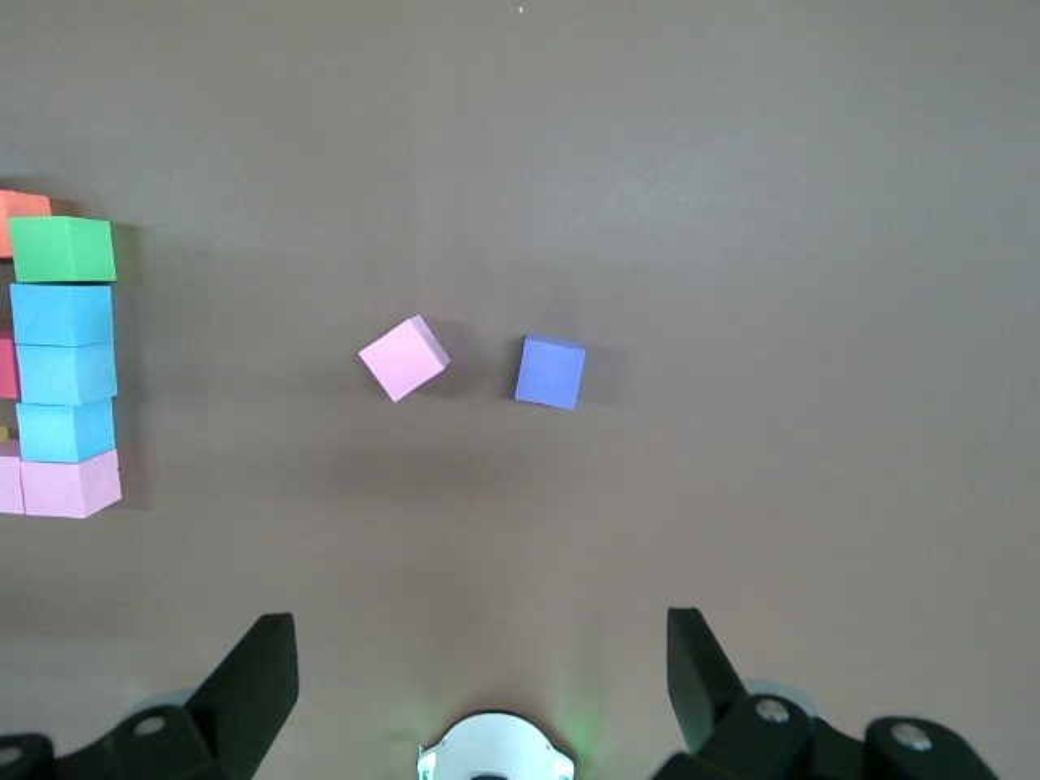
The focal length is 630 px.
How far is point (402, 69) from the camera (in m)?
0.62
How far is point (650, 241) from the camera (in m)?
0.64
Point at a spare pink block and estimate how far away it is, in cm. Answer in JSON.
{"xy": [403, 358], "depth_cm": 60.8}
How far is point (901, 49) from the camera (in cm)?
59.7
